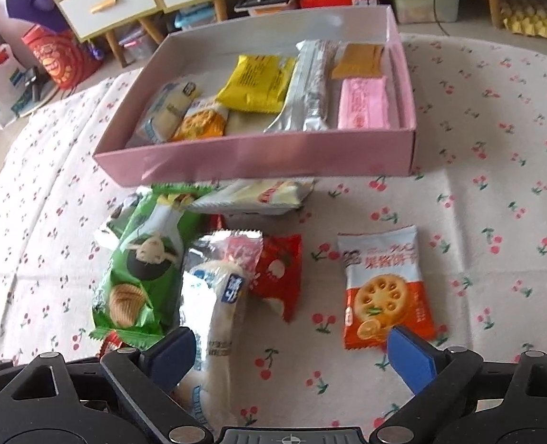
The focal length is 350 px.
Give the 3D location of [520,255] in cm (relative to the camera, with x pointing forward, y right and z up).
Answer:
(18.3, 15.4, -1.9)

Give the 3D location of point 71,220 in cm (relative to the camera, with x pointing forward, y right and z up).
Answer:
(30.3, -19.5, 0.4)

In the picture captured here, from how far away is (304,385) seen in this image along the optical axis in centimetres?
17.9

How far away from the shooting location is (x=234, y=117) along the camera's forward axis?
1.013 ft

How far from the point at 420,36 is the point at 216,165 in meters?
0.272

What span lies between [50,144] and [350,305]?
17.14 inches

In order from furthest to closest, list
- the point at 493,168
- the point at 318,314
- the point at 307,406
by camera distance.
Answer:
the point at 493,168, the point at 318,314, the point at 307,406

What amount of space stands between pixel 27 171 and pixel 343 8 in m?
0.432

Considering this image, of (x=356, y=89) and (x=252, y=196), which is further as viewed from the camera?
(x=356, y=89)

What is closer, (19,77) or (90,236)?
(90,236)

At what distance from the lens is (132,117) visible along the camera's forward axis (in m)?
0.312

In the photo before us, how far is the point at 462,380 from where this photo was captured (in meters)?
0.068

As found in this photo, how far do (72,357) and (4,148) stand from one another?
1.617 m

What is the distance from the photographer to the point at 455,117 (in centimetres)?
25.5

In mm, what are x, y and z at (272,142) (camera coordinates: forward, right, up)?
(229, -1, 52)

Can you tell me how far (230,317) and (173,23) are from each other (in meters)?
1.205

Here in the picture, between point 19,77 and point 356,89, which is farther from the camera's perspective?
point 19,77

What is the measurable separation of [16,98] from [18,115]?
0.302 ft

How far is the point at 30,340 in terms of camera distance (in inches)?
9.60

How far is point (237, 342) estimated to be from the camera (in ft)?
0.662

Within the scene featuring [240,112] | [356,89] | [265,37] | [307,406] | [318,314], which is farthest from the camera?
[265,37]

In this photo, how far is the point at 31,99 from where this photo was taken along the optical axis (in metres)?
1.354

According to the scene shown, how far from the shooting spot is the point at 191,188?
0.233m
